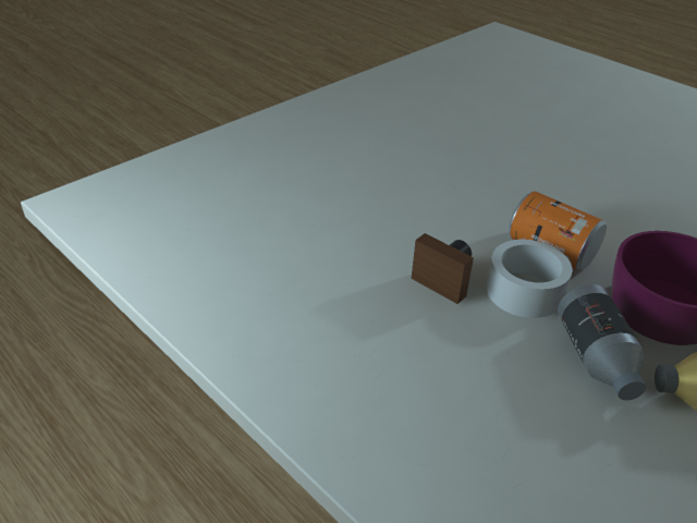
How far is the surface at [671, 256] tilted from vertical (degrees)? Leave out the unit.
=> 9
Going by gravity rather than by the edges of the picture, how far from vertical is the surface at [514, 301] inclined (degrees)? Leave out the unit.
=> 0
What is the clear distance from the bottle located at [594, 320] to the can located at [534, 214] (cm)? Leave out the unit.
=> 8
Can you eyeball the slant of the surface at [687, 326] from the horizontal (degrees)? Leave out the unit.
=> 81
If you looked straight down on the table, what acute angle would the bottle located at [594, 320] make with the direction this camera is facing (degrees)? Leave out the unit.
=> 8
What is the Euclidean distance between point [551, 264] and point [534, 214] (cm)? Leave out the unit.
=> 8
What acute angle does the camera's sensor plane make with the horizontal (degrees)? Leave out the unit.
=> 51
